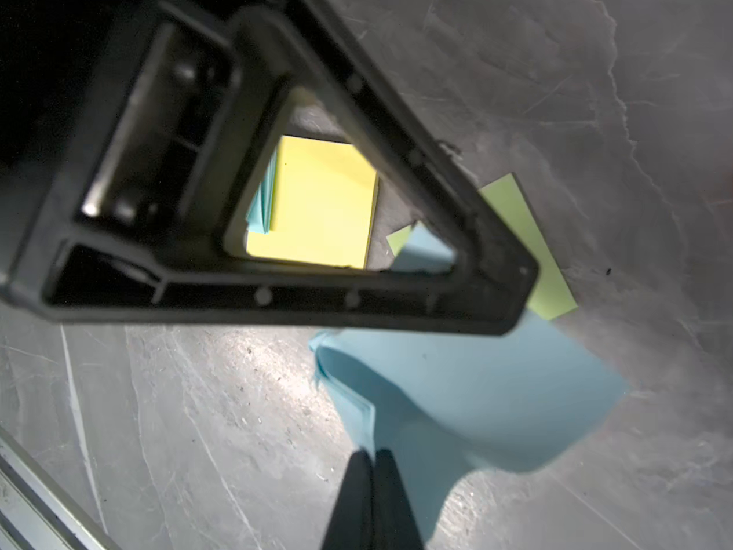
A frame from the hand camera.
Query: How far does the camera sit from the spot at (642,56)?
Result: 19.9 cm
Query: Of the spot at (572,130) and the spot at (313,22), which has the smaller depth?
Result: The spot at (313,22)
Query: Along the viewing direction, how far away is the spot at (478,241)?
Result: 7.0 cm
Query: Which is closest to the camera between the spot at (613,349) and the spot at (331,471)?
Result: The spot at (613,349)
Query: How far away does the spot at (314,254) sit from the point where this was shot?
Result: 23.0 cm
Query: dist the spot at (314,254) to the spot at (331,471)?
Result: 12.0 cm
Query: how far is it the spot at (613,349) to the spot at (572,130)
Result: 10.9 cm
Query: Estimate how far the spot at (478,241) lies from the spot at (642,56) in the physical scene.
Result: 20.5 cm
